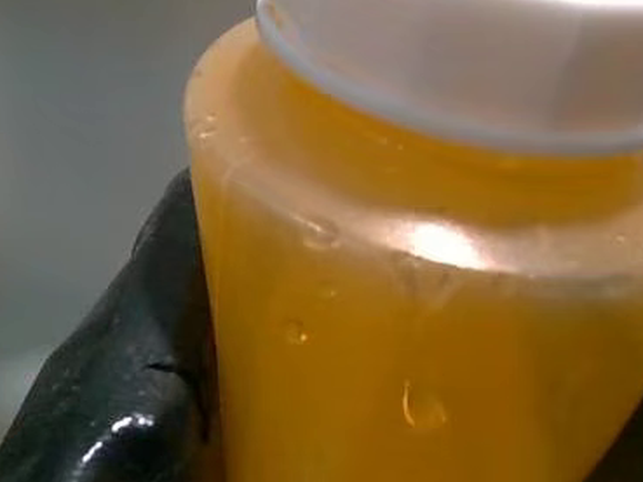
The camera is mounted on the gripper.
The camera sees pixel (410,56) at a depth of 5.2 cm.
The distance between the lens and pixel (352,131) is 5.6 cm.
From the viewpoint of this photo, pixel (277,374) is 6.0 cm away.
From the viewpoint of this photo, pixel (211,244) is 6.1 cm away.
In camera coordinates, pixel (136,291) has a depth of 6.5 cm.
